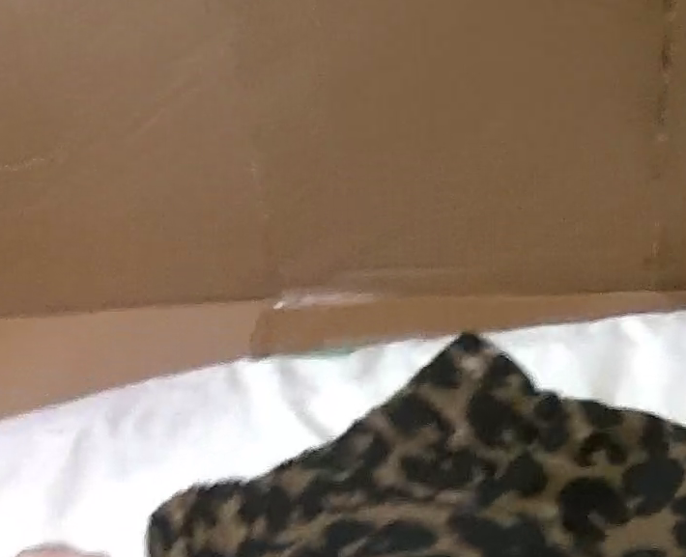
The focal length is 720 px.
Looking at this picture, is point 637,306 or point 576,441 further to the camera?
point 637,306

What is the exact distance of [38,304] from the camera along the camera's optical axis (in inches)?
18.71

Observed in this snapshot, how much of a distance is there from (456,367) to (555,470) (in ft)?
0.157

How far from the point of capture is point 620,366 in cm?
29.1

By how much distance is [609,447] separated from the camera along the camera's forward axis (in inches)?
8.78

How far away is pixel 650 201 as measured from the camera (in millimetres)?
355

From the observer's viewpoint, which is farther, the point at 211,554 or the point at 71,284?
the point at 71,284

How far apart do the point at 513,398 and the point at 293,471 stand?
7.6 centimetres

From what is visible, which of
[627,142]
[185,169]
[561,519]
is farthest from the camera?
[185,169]

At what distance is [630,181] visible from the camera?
35.4 cm

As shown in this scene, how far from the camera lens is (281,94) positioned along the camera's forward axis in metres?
0.389

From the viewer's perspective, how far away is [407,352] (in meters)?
0.315

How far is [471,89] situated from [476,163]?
0.142 feet

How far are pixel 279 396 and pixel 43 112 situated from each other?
240 mm

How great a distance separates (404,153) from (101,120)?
178mm

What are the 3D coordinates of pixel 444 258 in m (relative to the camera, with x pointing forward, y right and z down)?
(0.417, 0.059, -0.012)

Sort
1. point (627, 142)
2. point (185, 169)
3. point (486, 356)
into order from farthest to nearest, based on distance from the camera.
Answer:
point (185, 169), point (627, 142), point (486, 356)

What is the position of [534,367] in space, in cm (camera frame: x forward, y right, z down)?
(30.1, 8.3, 3.8)

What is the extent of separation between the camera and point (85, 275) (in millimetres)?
462

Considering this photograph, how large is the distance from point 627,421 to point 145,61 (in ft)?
1.023

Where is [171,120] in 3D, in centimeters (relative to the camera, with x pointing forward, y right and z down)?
(40.1, -9.9, -9.3)

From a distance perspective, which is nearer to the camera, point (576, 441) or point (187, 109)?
point (576, 441)

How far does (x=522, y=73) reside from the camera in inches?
13.66
